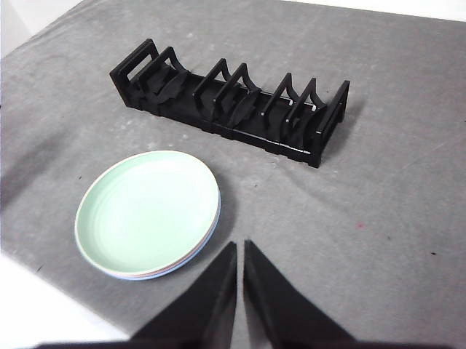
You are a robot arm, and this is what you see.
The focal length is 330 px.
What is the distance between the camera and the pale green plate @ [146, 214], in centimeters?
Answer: 49.0 cm
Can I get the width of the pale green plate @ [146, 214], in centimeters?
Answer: 20.3 cm
